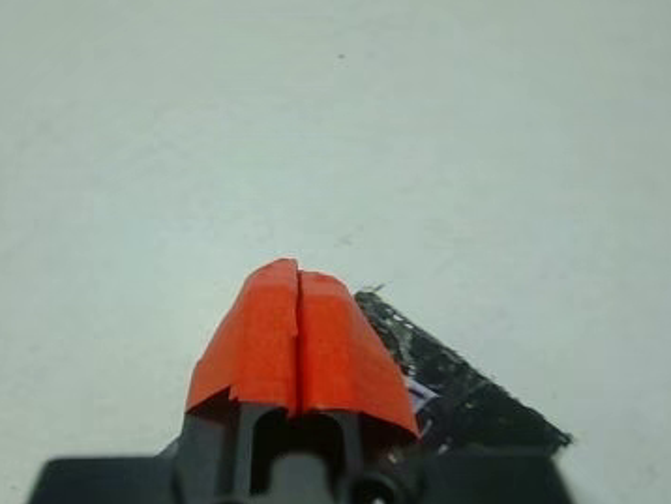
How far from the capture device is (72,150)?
171 mm

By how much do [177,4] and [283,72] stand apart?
2.43 inches

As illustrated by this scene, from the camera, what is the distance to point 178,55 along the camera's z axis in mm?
215

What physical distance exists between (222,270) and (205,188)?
0.033 m

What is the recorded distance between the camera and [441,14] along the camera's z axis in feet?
0.876

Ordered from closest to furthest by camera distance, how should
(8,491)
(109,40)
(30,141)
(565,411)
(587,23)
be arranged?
1. (8,491)
2. (565,411)
3. (30,141)
4. (109,40)
5. (587,23)

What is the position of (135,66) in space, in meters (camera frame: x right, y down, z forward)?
(-0.071, -0.065, 0.206)

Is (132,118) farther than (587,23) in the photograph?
No

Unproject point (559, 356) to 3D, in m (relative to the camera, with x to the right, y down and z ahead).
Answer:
(0.056, 0.027, 0.143)

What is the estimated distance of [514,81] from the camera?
235 mm

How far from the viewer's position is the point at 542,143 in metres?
0.209

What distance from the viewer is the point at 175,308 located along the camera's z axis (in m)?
0.136

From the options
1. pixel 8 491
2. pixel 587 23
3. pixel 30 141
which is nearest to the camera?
pixel 8 491

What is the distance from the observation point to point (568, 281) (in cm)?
16.2

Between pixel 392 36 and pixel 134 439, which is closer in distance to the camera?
pixel 134 439

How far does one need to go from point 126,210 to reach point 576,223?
0.134 meters

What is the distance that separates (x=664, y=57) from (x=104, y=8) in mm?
236

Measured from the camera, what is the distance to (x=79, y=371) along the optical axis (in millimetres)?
120

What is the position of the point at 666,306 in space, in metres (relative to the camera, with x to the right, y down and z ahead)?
(0.091, 0.015, 0.162)

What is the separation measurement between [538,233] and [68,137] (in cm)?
14.5

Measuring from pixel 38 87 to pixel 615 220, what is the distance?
191 mm

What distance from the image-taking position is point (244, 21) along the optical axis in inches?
9.37

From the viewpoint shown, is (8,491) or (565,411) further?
(565,411)
